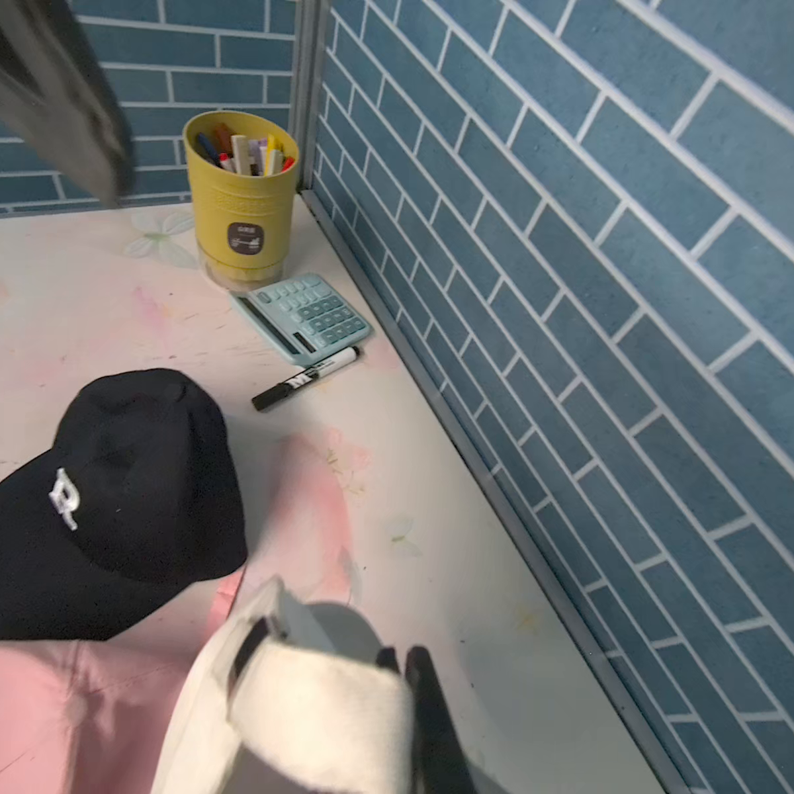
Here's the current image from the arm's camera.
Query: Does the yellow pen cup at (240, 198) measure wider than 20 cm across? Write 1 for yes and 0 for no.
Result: 0
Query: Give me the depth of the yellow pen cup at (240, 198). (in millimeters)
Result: About 473 mm from the camera.
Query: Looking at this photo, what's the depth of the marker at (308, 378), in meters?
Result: Estimated at 0.531 m.
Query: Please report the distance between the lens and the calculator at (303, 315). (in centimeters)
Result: Depth: 56.6 cm.
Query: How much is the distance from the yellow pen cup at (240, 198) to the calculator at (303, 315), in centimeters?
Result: roughly 14.3 cm
